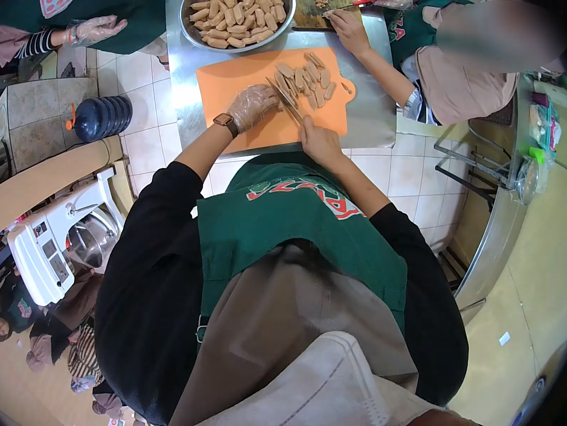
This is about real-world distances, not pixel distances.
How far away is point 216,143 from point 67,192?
1257 millimetres

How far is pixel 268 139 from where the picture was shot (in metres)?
0.512

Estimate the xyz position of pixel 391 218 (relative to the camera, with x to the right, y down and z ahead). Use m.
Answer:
(0.206, 0.011, 0.378)

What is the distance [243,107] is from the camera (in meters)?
0.397

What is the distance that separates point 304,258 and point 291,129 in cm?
40.3

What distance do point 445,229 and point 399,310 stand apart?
1.974 metres

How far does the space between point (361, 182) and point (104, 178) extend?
1.497 meters

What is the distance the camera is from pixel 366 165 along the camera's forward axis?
1289 mm

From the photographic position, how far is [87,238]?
45.40 inches

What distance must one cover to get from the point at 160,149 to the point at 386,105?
1.307 m

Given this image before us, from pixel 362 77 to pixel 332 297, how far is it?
527 millimetres

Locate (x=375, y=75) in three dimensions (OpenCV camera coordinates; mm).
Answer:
(229, -326, 412)

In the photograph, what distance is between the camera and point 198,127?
485 mm

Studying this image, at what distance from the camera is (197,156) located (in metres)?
0.355

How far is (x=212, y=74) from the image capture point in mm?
436

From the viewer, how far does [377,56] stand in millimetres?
369

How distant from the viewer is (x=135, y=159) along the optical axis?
1214 millimetres

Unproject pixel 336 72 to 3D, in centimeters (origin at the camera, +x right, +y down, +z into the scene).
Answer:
(13.8, -33.7, 43.7)
